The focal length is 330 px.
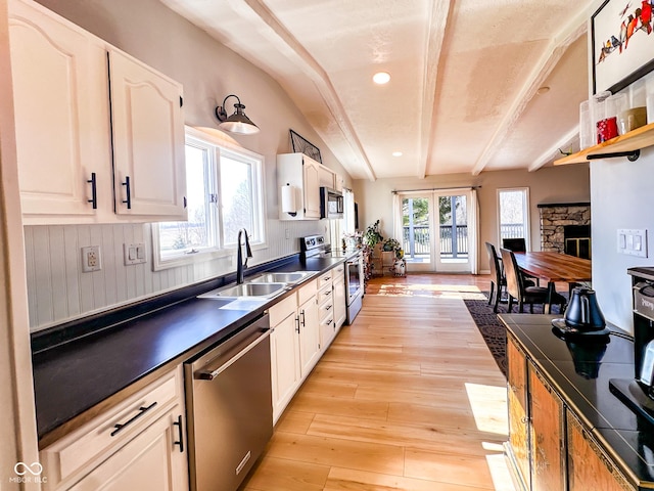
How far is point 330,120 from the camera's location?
4.43m

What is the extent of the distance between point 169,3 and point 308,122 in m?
2.61

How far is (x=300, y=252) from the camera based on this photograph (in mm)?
4160

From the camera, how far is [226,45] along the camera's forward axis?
8.57 feet

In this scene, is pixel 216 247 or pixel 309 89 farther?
pixel 309 89

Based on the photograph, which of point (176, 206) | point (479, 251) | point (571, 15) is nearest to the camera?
point (176, 206)

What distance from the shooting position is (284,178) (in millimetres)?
3506

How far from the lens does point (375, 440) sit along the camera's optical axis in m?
1.96

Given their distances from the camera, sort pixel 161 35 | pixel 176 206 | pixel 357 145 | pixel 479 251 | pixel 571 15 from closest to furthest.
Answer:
1. pixel 176 206
2. pixel 161 35
3. pixel 571 15
4. pixel 357 145
5. pixel 479 251

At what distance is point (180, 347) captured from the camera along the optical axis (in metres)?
1.23

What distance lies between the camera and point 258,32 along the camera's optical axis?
247cm

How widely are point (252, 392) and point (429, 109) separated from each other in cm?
355

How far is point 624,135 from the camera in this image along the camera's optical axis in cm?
121

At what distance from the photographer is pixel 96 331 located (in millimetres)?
1451

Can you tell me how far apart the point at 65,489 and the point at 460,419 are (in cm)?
207

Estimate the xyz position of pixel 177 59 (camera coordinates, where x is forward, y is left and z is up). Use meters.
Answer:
(2.09, 0.94, 1.17)

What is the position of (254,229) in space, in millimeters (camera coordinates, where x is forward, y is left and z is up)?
(3117, 677, 149)

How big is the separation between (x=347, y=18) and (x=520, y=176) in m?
6.60

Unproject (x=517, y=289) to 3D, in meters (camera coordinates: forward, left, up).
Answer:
(3.78, -2.17, -0.51)

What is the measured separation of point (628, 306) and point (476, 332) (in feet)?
7.74

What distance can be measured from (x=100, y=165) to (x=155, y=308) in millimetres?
876

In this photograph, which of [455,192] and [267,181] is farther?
[455,192]

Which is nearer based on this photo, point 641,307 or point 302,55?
point 641,307
